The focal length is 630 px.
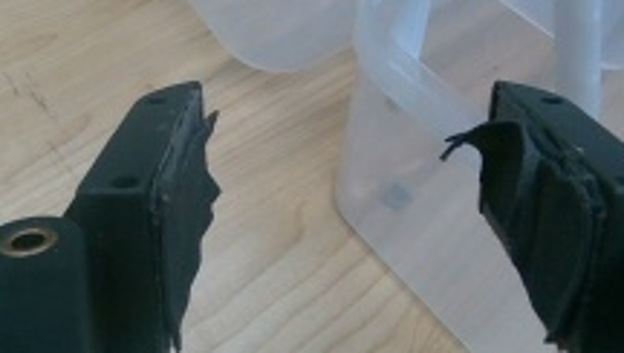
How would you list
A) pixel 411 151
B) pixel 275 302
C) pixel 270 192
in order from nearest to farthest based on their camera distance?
pixel 411 151
pixel 275 302
pixel 270 192

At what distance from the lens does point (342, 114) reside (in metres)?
0.303

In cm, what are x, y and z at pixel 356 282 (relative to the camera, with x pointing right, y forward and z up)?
(1.8, 25.3, -4.2)

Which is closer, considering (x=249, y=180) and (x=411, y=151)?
(x=411, y=151)

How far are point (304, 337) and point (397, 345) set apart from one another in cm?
3.5

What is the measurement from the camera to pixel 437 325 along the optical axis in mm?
246

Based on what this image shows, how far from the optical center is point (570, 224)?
8.5cm

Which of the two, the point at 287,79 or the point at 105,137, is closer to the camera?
the point at 105,137

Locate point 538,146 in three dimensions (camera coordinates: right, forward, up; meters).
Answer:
(0.034, 0.096, 0.005)

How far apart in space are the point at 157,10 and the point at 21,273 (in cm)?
28.7

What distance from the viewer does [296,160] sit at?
0.284m

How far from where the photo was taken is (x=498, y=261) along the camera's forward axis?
264mm

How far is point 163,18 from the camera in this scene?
330 millimetres

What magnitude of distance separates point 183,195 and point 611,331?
6.2 centimetres

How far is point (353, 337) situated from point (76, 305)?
0.186 meters

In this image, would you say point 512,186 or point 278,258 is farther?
point 278,258

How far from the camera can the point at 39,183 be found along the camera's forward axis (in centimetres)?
26.4

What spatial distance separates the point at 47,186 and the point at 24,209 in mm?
13

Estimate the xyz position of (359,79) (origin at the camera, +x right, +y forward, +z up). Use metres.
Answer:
(0.016, 0.213, 0.033)

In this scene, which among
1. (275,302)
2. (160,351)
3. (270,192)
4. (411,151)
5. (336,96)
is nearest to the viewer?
(160,351)

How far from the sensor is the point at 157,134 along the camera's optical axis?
0.303 feet

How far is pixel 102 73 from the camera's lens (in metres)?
0.303

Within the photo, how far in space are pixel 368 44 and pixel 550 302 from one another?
11.8cm
